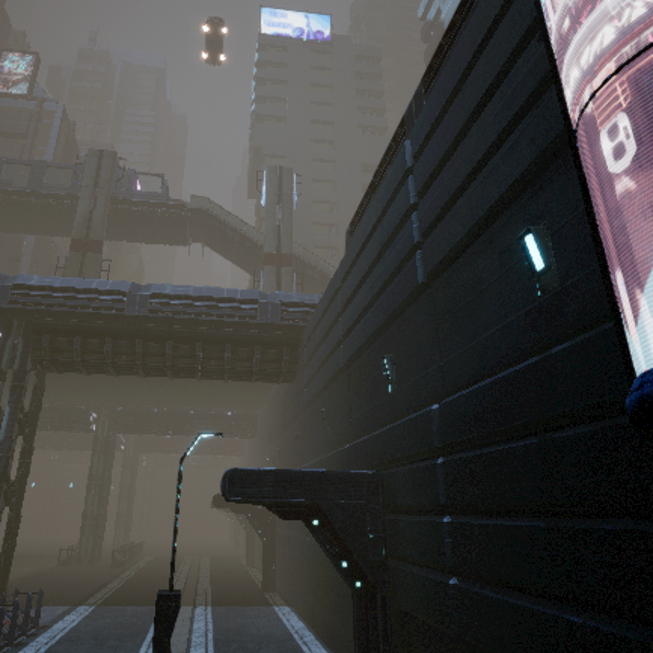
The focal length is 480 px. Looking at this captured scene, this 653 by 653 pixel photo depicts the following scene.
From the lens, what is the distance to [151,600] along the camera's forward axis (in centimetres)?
2179

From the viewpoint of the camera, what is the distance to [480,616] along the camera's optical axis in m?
7.09

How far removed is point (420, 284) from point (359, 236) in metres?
4.73

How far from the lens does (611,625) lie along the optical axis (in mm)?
5035

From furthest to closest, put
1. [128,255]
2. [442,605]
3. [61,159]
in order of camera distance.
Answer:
1. [128,255]
2. [61,159]
3. [442,605]

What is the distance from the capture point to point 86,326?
20274 mm

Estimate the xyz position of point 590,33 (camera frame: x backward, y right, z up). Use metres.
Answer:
(-5.94, 2.94, 3.32)

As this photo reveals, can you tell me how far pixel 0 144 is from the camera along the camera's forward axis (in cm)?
4872

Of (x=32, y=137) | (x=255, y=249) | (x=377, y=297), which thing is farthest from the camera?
(x=32, y=137)

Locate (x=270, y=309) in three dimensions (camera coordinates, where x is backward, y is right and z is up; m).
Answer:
(-22.27, -2.68, 0.77)

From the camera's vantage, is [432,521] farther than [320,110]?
No

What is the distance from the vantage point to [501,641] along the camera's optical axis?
659cm

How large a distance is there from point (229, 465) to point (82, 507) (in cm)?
2290

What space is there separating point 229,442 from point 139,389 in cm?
2286

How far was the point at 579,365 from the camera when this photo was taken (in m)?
5.61

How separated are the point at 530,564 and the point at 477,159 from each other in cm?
583

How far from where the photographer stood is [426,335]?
9.93 metres

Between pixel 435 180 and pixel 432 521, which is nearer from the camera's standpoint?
pixel 432 521

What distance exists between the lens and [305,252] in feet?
129

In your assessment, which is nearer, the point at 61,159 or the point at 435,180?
the point at 435,180

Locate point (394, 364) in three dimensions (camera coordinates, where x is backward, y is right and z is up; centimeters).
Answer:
(-1150, 151, -88)

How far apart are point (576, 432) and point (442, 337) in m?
3.81

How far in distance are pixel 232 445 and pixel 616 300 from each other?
2081 inches
